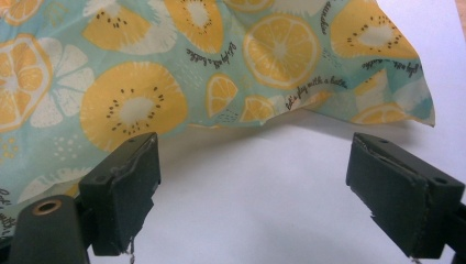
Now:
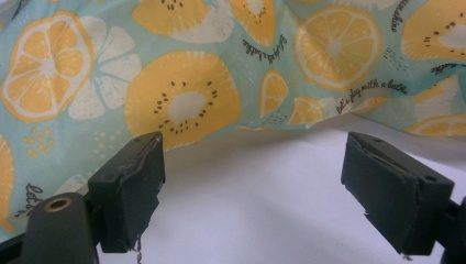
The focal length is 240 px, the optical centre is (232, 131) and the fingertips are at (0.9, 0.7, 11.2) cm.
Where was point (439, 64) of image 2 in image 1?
[367, 60]
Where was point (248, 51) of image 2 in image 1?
[193, 58]
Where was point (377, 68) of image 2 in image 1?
[319, 67]
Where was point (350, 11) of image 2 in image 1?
[288, 18]
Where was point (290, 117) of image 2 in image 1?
[241, 115]
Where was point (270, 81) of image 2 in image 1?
[217, 84]
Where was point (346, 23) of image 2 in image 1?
[287, 29]
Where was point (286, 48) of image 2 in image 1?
[236, 54]
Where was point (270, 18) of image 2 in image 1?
[217, 28]
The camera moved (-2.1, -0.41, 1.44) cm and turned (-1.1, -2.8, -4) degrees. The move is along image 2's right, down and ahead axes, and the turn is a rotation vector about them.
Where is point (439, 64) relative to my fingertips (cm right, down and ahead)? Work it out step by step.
Match in image 1: (367, 60)
Lens distortion: small
Corrected for the turn = (367, 60) rotated by (1.1, 2.8, 4) degrees = (389, 63)
Shift in x = 389 - 439 = -50 px
Pixels from centre = 389 - 232 = 157 px
Depth = (focal length * move right - pixels from centre * move ahead) / shift = (240 * (-2.1) - 157 * 1.44) / (-50) = (-504 - 226.08) / (-50) = -730.08 / (-50) = 14.6 cm
Right of the camera = (x - centre x) * depth / focal length = (439 - 232) * 14.6 / 240 = 12.6 cm
Down from the camera = (y - centre y) * depth / focal length = (64 - 131) * 14.6 / 240 = -4.1 cm
From the fingertips = (right, down, depth) - fingertips = (12.6, -4.1, 14.6) - (0.9, 0.7, 11.2) = (11.7, -4.8, 3.4) cm
Is that point where the fingertips would close? no
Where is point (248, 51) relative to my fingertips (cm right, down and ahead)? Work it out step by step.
Match in image 1: (193, 58)
Lens distortion: small
Corrected for the turn = (193, 58) rotated by (1.1, 2.8, 4) degrees = (210, 51)
Shift in x = 210 - 248 = -38 px
Pixels from centre = 210 - 232 = -22 px
Depth = (focal length * move right - pixels from centre * move ahead) / shift = (240 * (-2.1) - (-22) * 1.44) / (-38) = (-504 - (-31.68)) / (-38) = -472.32 / (-38) = 12.4 cm
Right of the camera = (x - centre x) * depth / focal length = (248 - 232) * 12.4 / 240 = 0.8 cm
Down from the camera = (y - centre y) * depth / focal length = (51 - 131) * 12.4 / 240 = -4.1 cm
From the fingertips = (right, down, depth) - fingertips = (0.8, -4.1, 12.4) - (0.9, 0.7, 11.2) = (-0.1, -4.8, 1.2) cm
Is that point where the fingertips would close? no
